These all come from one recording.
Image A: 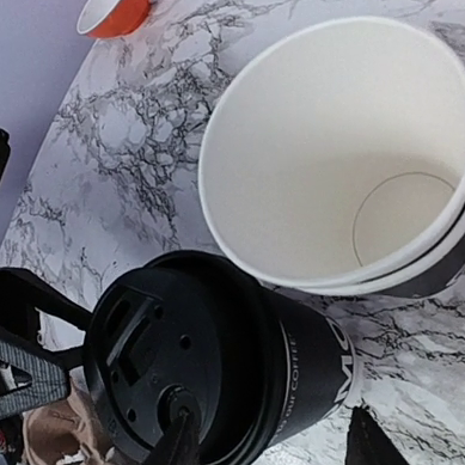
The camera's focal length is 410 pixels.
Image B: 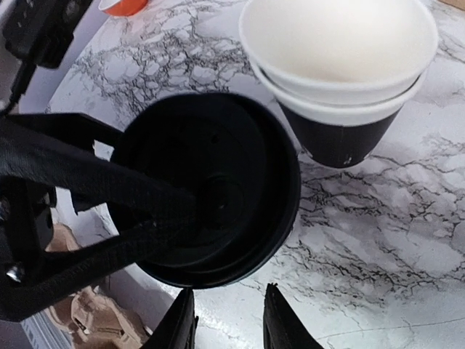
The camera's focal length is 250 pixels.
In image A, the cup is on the right.
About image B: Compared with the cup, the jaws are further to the left in the image.
